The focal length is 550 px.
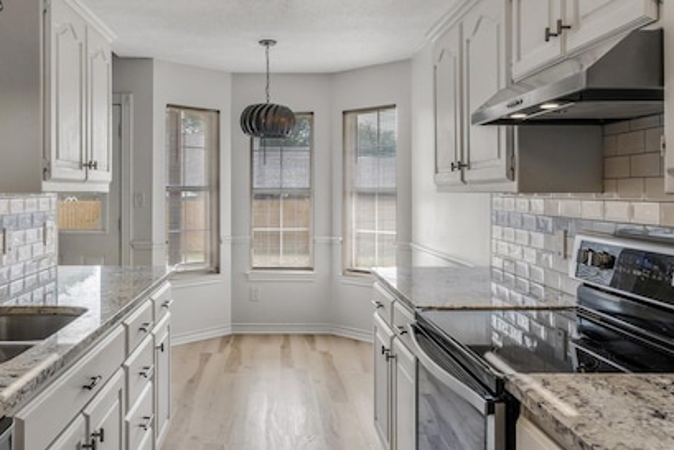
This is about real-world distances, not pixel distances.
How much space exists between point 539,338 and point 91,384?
134 cm

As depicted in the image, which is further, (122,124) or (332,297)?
(332,297)

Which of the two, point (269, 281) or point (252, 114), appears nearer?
point (252, 114)

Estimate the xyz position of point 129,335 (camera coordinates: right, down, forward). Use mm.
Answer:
(-789, 417, 2056)

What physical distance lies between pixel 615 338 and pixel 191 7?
2.90 meters

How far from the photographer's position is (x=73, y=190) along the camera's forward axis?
2413 millimetres

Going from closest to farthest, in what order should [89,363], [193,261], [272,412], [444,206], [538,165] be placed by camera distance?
[89,363]
[538,165]
[272,412]
[444,206]
[193,261]

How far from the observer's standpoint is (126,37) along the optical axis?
3972mm

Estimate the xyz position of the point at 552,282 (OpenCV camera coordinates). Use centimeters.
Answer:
(91, 24, 250)

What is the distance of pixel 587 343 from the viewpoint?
5.68 ft

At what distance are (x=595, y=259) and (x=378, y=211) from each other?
3.26 metres

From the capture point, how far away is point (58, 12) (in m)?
2.12

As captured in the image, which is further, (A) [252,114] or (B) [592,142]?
(A) [252,114]

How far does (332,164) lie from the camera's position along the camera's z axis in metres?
5.35

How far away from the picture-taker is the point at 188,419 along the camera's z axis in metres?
3.34

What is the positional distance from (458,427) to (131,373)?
1212 millimetres

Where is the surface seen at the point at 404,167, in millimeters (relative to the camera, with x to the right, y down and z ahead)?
(585, -521, 4999)

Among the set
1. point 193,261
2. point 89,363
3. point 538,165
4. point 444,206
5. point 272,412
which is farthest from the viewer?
point 193,261

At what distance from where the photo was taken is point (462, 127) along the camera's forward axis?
102 inches

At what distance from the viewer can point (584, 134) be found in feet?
7.11

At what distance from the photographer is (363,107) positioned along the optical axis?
5.17 m

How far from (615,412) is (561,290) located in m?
1.37

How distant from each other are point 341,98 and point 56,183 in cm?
348
